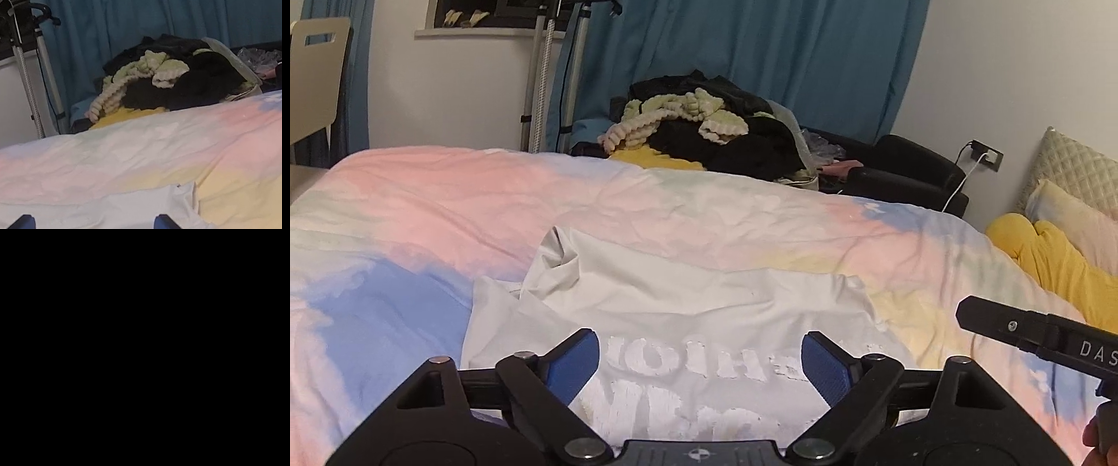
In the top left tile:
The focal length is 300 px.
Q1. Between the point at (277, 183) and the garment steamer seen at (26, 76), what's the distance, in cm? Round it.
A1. 119 cm

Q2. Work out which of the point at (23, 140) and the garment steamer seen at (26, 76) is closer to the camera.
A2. The garment steamer seen at (26, 76)

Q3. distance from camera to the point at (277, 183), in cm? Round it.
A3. 39 cm

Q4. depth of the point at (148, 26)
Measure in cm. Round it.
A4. 165 cm

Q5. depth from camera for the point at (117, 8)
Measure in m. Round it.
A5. 1.60 m

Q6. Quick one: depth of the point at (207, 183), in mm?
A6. 439 mm

